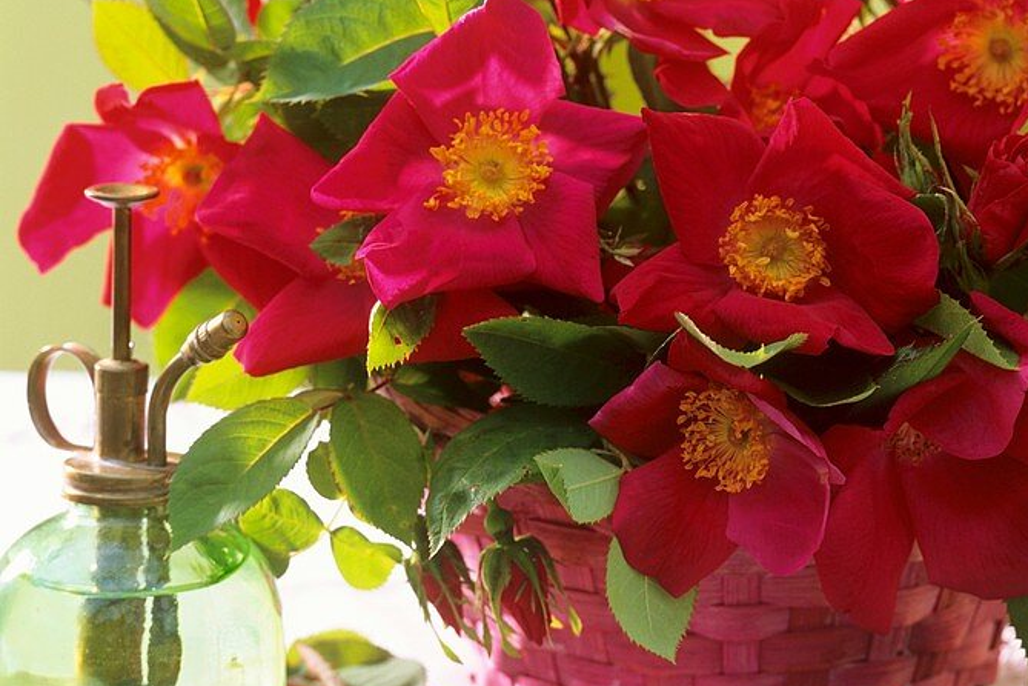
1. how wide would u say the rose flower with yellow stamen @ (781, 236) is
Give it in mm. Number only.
67
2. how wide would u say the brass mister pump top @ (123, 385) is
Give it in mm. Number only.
47
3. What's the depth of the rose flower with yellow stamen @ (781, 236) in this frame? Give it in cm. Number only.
82
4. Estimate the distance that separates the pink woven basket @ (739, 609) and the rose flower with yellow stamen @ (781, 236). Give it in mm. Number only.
102
